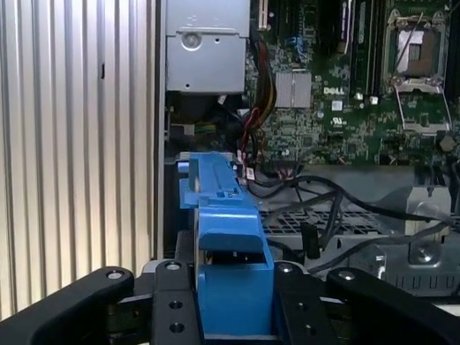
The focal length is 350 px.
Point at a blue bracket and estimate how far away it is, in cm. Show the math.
Pixel: (234, 291)
Edges: (197, 250), (265, 237)
Size in the image = sqrt((265 - 197)^2 + (250 - 237)^2) = 69 px
True size: about 2.1 cm
Depth = focal length * true size / size in the image = 350 * 2.1 / 69 = 10.7 cm
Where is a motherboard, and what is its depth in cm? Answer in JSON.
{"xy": [361, 11], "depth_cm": 41.8}
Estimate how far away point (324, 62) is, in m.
0.432
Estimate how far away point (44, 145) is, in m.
0.453
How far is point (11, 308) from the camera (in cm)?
46.7
